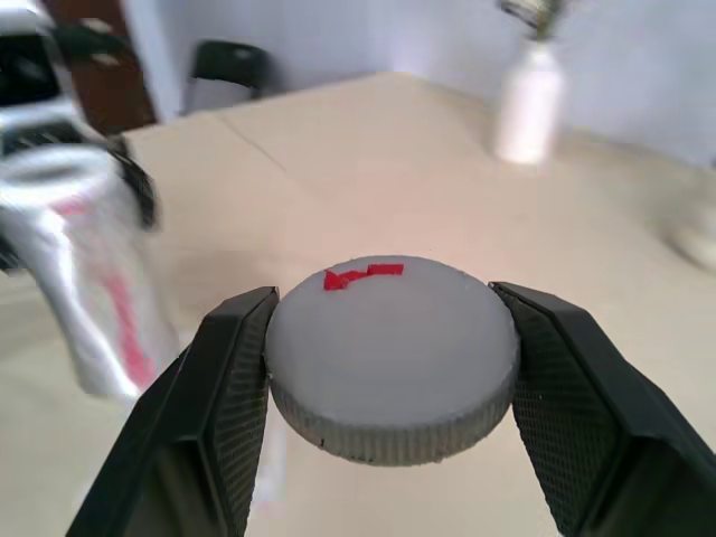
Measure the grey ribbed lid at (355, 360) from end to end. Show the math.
Real span ≈ 4.6 cm
Edge pixels: (266, 360), (518, 360)
Span in the image = 518 - 266 = 252 px
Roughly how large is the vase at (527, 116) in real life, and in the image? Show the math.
Real span ≈ 14.5 cm
Edge pixels: (519, 162), (543, 41)
Span in the image = √((543 - 519)² + (162 - 41)²) = 123 px
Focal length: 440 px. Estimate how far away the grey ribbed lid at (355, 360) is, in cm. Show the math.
Depth = focal length · real span / span in the image = 440 · 4.6 / 252 = 8.0 cm
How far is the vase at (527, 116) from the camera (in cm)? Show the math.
Depth = focal length · real span / span in the image = 440 · 14.5 / 123 = 51.9 cm
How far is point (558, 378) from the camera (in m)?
0.070
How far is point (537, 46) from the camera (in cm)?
52.5
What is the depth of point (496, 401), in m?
0.073
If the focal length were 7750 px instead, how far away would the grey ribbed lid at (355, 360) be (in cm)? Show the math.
Depth = focal length · real span / span in the image = 7750 · 4.6 / 252 = 141.5 cm
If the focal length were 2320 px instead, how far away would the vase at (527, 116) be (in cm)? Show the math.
Depth = focal length · real span / span in the image = 2320 · 14.5 / 123 = 273.5 cm
